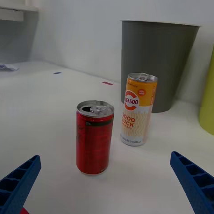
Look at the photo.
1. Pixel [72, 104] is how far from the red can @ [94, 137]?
11.2 in or so.
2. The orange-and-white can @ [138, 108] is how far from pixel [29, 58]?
38.6 in or so.
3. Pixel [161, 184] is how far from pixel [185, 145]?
5.3 in or so.
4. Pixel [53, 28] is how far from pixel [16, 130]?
26.8 in or so.
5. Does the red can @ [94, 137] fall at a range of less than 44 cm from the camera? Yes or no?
Yes
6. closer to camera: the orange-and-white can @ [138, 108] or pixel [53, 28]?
The orange-and-white can @ [138, 108], it seems.
